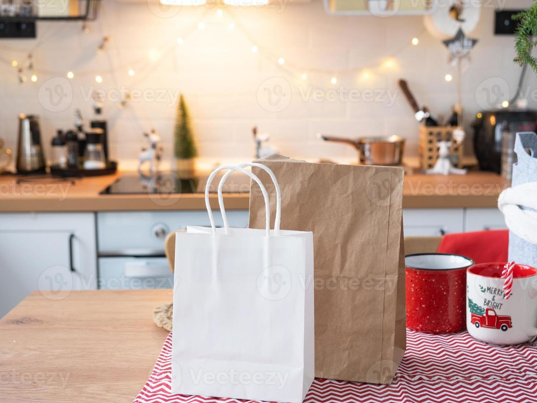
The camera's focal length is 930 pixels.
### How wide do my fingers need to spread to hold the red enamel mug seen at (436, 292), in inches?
3.4 inches

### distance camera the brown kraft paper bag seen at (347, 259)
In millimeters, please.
1221 millimeters

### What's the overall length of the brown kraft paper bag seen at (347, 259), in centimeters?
29.5 centimeters

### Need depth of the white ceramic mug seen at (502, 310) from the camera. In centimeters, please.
127.3 centimeters

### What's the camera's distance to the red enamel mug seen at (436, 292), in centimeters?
131.0 centimeters

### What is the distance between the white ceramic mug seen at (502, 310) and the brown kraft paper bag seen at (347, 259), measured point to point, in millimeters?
233 millimeters

